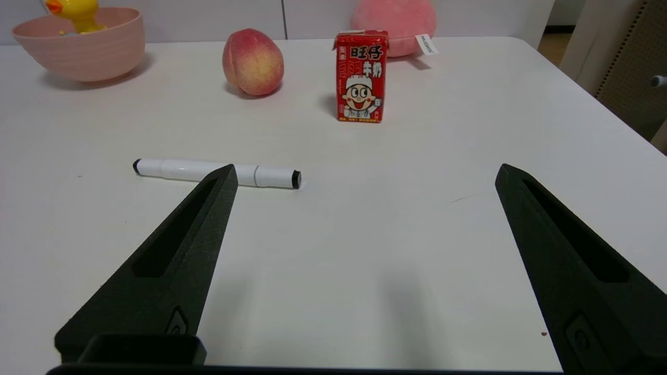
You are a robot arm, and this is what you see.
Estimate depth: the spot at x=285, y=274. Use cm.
22.7 centimeters
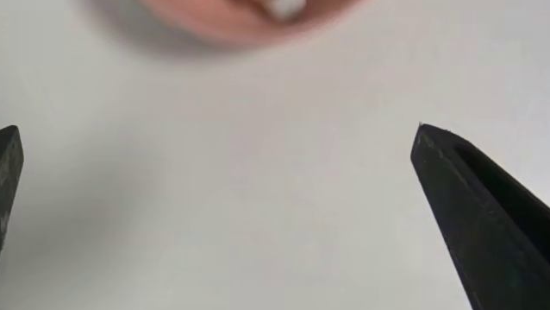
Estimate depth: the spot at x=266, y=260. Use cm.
32.3 centimeters
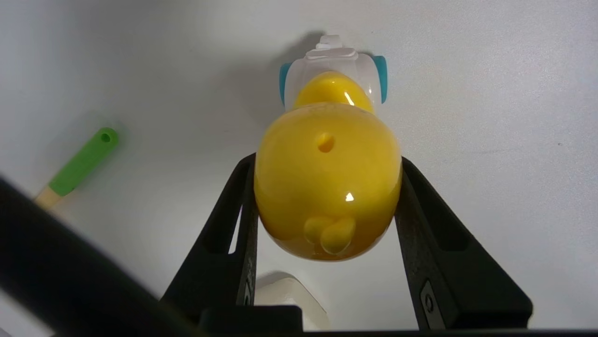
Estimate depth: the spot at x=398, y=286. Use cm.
23.6 centimeters
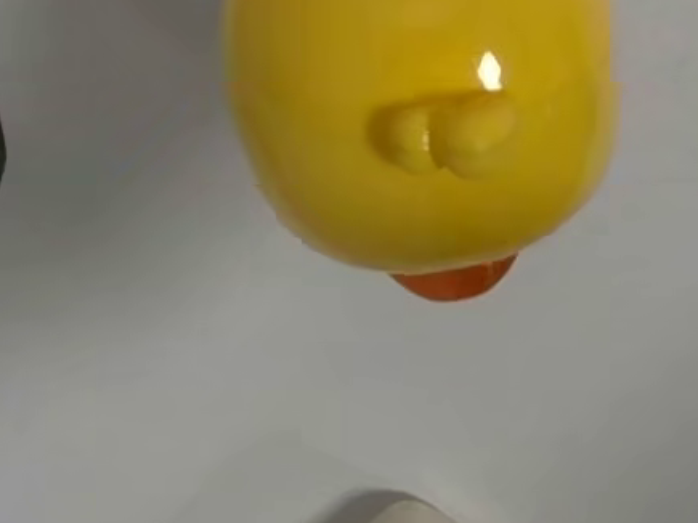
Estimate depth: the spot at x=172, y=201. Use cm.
24.0 centimeters
